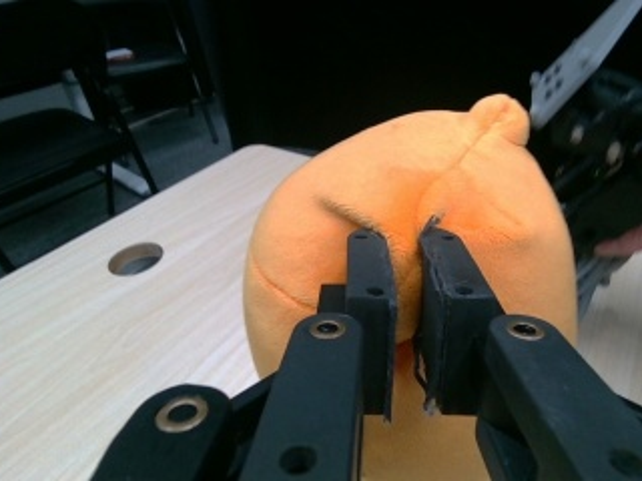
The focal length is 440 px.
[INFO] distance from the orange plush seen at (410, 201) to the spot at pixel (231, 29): 1142 mm
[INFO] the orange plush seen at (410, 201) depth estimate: 117 mm
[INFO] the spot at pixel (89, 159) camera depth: 1176 mm
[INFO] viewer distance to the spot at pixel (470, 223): 114 mm
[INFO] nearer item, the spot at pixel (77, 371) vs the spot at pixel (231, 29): the spot at pixel (77, 371)
